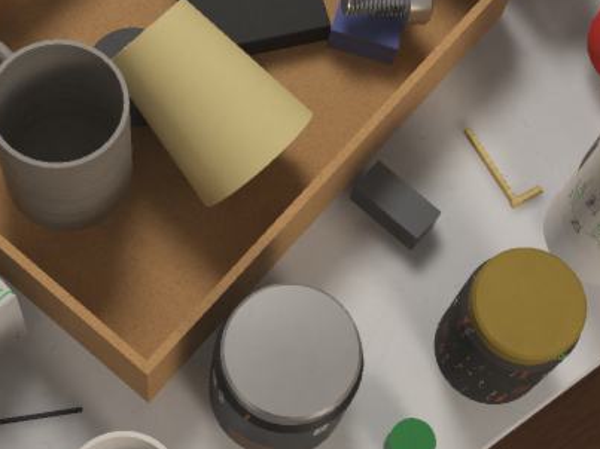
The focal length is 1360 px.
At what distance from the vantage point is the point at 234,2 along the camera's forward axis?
3.074 feet

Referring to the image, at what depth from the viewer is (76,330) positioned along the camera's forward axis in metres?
0.84

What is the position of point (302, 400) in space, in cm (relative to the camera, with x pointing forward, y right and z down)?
(76.7, 0.2, 9.9)

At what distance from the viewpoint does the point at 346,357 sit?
778 millimetres

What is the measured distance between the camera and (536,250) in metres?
0.80

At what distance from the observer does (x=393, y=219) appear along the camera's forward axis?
894 millimetres

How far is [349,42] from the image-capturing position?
3.090ft

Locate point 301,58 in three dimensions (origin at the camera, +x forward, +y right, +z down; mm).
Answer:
(951, 1, -117)

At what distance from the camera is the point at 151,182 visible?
0.91m

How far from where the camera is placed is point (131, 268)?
0.89 meters

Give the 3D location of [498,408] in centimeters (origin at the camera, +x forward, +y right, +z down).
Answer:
(88.2, 12.8, 11.9)

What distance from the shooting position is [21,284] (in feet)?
2.80
